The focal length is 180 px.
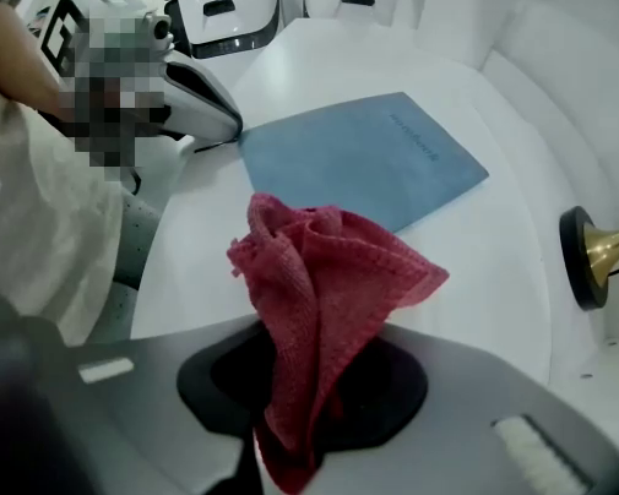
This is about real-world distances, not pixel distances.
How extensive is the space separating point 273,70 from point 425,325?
362 mm

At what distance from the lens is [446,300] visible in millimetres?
112

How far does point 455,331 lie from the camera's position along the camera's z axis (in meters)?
0.106

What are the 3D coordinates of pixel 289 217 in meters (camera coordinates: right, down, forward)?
(-0.012, -0.018, 0.110)

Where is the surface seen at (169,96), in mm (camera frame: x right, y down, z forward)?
(-105, -108, 89)

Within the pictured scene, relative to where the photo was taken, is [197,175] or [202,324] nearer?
[202,324]

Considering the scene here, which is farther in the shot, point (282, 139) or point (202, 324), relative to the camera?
point (282, 139)

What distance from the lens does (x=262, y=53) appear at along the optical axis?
0.765 ft

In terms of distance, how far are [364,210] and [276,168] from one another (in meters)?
0.076

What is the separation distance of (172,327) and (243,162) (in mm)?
141

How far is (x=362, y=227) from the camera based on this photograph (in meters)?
0.114

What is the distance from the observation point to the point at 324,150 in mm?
142

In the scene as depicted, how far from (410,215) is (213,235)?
0.144 m

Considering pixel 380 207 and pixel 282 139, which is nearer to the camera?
pixel 380 207

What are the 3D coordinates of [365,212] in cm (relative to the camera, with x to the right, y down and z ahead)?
(3.9, -2.4, 12.3)

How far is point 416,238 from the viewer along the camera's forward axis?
12.0cm

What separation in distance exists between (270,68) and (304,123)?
0.179 metres

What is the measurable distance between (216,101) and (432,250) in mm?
217

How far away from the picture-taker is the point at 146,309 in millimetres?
111

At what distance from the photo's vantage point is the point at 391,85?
193 mm

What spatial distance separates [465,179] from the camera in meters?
0.133
